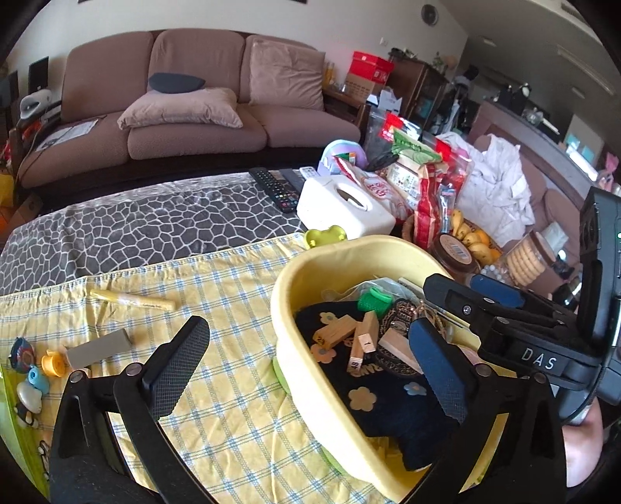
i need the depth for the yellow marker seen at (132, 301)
0.261 m

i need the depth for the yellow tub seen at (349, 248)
0.244 m

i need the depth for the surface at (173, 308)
0.283 m

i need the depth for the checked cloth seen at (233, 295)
0.337 m

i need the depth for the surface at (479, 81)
2.102 m

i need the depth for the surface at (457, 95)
2.066 m

